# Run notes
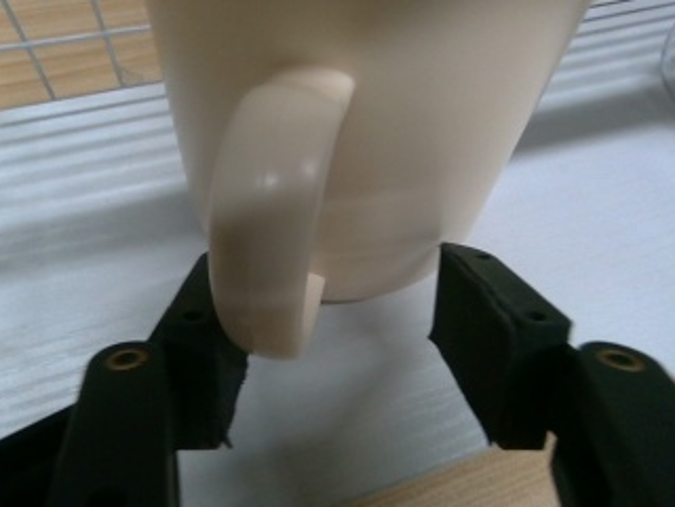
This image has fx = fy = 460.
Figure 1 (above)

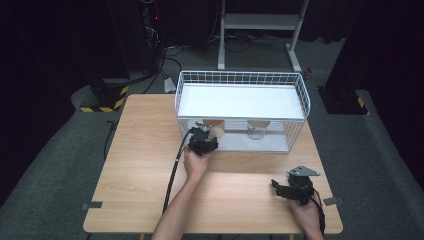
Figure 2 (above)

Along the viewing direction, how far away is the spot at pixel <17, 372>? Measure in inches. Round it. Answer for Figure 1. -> 4
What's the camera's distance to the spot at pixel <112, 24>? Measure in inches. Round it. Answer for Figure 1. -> 8
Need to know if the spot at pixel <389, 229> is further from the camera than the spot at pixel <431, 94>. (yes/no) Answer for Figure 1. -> Yes
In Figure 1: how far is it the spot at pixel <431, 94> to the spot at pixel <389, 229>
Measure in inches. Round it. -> 1
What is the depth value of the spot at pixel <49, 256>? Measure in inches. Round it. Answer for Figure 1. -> 5
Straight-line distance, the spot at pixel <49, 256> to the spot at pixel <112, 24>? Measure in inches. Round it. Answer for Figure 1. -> 5
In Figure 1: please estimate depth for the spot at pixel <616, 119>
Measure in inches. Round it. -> 7
